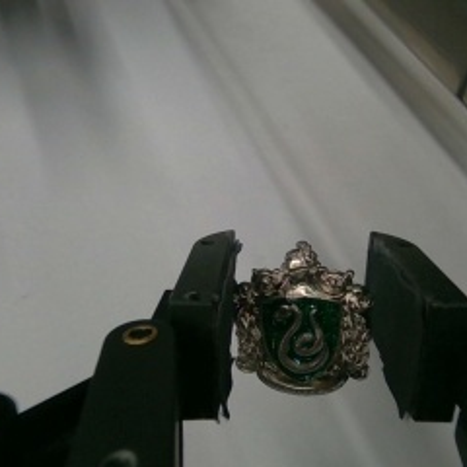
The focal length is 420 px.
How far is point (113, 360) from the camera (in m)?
0.062
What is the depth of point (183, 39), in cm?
23.4
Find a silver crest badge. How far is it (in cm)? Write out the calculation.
Location: (302, 335)
Edge pixels: (303, 242), (303, 394)
Size in the image = 394 − 242 = 152 px
Actual size ≈ 3.1 cm
Depth = focal length × actual size / size in the image = 420 × 3.1 / 152 = 8.6 cm
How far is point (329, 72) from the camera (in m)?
0.209
